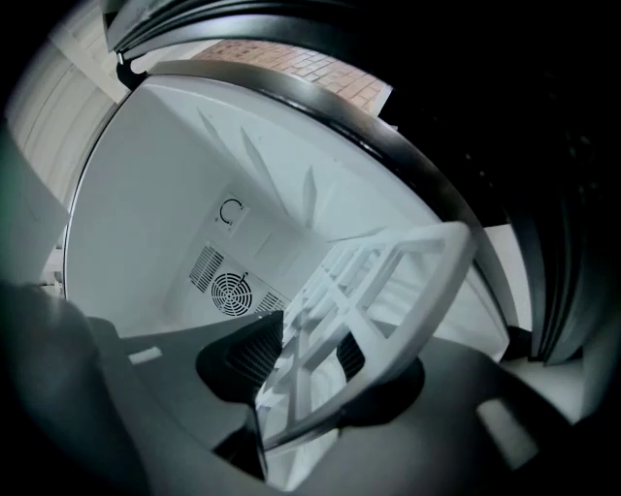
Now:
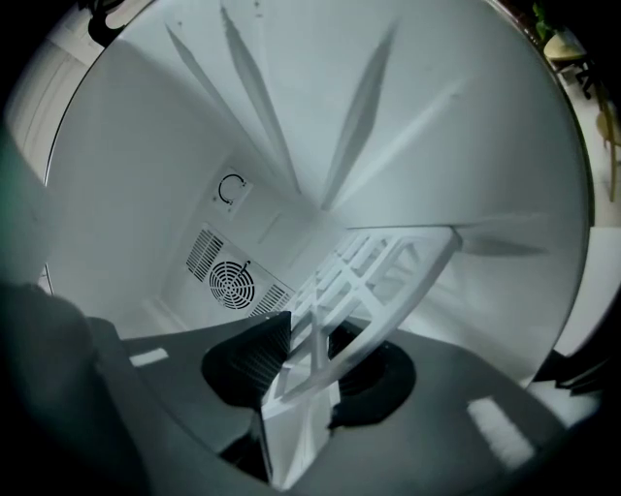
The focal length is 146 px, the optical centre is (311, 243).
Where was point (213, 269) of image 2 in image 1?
[215, 281]
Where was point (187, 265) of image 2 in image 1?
[190, 278]
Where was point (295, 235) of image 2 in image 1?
[285, 249]
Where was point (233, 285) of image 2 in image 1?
[233, 293]
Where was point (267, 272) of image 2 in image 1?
[262, 282]
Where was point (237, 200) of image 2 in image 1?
[236, 220]
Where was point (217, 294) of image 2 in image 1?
[219, 302]
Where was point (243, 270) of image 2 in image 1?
[241, 280]
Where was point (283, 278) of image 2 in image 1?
[277, 286]
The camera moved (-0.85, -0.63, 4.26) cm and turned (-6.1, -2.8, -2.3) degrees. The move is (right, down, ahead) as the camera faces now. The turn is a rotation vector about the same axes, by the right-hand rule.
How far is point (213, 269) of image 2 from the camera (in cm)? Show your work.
Same point in image 1: (215, 281)
Lens distortion: too large to triangulate
Depth ≈ 21.4 cm
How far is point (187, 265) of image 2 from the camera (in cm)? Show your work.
Same point in image 1: (190, 278)
Lens distortion: too large to triangulate
Depth ≈ 21.6 cm
